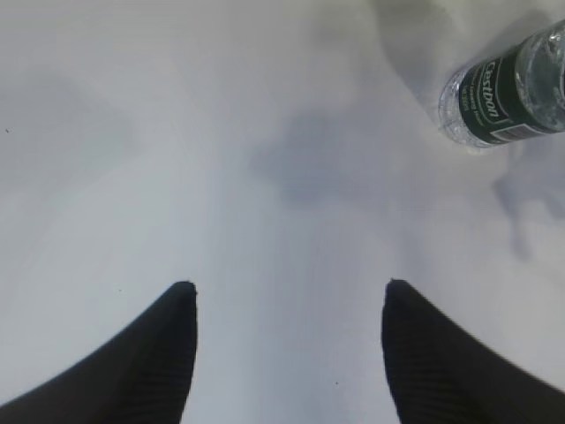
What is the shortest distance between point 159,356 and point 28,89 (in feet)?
0.75

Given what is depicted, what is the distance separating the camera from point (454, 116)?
298 mm

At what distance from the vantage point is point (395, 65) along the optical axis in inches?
12.07

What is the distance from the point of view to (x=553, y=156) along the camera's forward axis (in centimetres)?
33.3

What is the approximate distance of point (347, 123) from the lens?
297 millimetres

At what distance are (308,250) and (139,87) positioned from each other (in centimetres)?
14.9

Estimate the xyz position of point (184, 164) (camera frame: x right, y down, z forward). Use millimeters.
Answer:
(-62, -21, 273)

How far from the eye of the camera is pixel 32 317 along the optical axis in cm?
25.3

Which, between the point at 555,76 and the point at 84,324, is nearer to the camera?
the point at 555,76

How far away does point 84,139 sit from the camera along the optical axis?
26.2 centimetres

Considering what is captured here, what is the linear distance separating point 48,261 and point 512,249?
12.33 inches

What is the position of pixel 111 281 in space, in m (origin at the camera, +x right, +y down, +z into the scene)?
(-0.103, 0.050, 0.263)

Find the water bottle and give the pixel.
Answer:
(508, 93)

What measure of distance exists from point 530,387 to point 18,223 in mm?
266

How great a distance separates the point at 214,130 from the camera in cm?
27.8

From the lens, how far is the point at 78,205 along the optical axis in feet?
0.85

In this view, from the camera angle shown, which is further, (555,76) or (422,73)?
(422,73)
